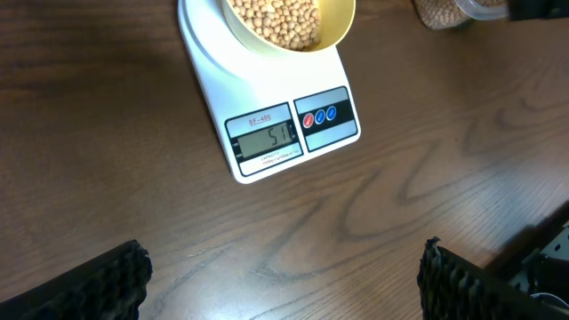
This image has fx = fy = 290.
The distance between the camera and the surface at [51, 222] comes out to 22.2 centimeters.
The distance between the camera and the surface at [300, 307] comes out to 29.3 centimeters.
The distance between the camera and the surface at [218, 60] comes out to 25.3 centimeters.
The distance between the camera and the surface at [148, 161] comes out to 25.4 centimeters.
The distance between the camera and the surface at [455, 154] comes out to 40.7 centimeters.
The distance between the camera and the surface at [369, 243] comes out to 33.4 centimeters.
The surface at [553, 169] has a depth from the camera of 49.8 centimeters.
